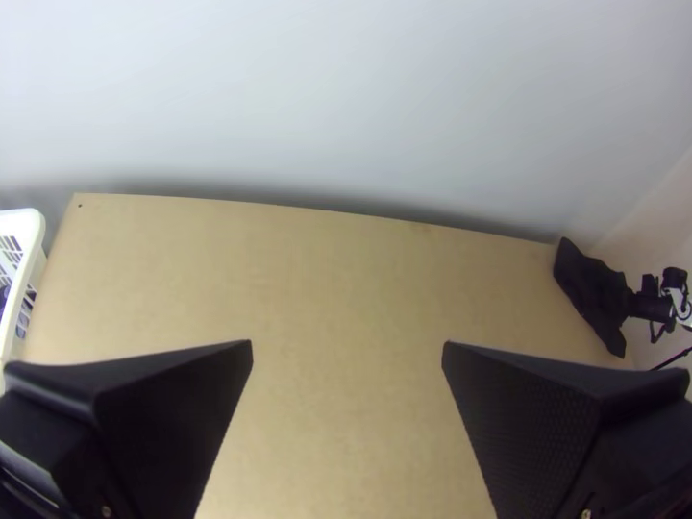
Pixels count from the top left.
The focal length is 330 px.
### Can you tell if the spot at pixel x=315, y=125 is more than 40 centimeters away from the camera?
Yes.

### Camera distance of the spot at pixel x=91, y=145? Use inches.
17.6 inches.

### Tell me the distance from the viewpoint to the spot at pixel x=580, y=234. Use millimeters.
933 millimeters.

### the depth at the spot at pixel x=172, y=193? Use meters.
0.579 meters.

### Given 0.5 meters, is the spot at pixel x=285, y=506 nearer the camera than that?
Yes.

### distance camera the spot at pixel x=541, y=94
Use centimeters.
48.9 centimeters.

